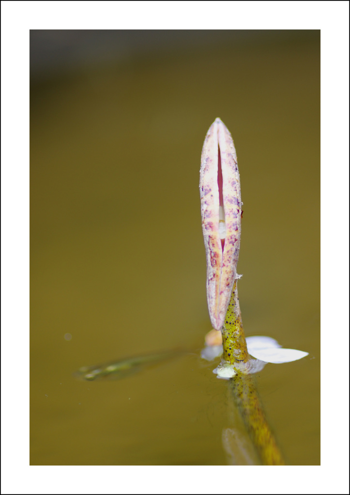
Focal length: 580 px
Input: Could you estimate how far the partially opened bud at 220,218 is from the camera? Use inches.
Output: about 5.3 in
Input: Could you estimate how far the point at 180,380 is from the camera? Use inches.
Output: about 6.1 in
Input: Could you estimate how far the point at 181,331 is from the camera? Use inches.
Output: about 7.3 in
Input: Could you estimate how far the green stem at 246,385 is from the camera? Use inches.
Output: about 5.7 in
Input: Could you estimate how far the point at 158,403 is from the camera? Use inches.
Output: about 5.8 in
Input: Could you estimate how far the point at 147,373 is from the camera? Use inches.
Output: about 6.4 in
